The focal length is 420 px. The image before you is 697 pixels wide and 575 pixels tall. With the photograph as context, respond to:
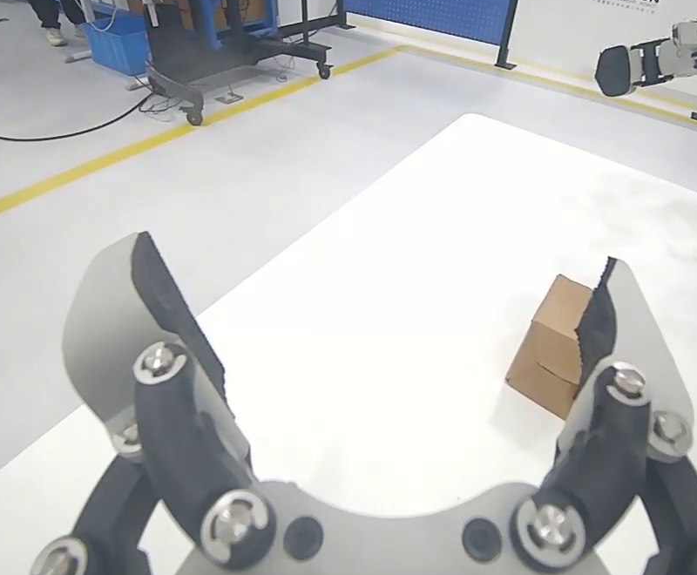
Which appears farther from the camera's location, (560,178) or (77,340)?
(560,178)

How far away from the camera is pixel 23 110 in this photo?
2.169 meters

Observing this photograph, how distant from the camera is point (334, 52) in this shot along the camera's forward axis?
3012mm

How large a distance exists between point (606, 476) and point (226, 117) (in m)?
2.360

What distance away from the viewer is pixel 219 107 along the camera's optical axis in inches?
87.81

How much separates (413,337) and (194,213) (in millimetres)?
1328

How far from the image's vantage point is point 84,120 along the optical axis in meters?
2.090

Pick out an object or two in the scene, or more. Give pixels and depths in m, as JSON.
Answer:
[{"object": "carton", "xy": [549, 343], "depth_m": 0.331}]

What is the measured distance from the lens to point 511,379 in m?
0.379

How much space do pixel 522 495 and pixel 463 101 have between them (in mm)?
2685

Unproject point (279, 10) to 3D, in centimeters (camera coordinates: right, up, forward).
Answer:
(-52.8, 205.3, 294.5)

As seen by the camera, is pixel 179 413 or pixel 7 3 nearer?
pixel 179 413

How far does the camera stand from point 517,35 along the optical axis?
2774mm

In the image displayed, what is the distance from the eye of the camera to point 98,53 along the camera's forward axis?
2587 millimetres

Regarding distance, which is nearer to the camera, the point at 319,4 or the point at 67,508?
the point at 67,508

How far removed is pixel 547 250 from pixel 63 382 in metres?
1.130

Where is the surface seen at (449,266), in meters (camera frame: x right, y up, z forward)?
(0.121, 0.025, 0.496)

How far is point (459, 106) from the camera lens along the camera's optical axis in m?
2.326
